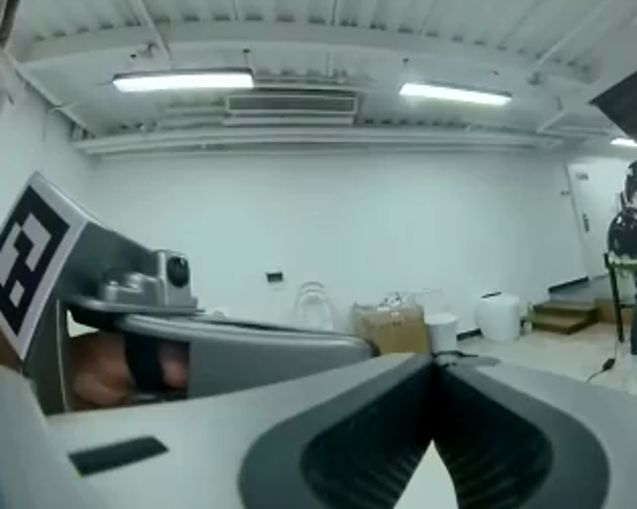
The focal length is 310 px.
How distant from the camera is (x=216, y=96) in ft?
9.860

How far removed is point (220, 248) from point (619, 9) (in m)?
4.574

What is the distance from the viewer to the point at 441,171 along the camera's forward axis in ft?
11.831

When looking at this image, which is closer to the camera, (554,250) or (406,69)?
(406,69)

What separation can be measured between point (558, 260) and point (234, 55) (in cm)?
478.1

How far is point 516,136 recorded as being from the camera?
126.39 inches

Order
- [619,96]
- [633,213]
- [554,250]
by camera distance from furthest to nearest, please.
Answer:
[554,250]
[619,96]
[633,213]

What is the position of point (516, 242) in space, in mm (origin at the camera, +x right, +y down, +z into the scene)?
(2630, -95, 3554)

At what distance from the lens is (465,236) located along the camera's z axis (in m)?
3.551

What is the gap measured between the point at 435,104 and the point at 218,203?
275.0 centimetres

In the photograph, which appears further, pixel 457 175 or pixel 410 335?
pixel 457 175

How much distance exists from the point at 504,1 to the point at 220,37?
213.9cm

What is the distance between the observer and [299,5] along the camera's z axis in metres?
1.823

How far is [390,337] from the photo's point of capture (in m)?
2.662

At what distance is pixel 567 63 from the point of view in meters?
2.021

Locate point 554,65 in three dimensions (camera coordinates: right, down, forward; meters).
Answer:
(2.211, -1.859, 2.013)

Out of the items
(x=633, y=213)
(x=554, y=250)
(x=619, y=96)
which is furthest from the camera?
(x=554, y=250)

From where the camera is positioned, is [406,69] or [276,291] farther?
[276,291]

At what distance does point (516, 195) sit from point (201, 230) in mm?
4065

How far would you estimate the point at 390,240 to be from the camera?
139.66 inches

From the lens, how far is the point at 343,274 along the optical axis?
11.559ft

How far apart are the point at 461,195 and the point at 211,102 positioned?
315.8cm

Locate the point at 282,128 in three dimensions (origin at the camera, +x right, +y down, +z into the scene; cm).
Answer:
(-41.8, -128.0, 312.3)
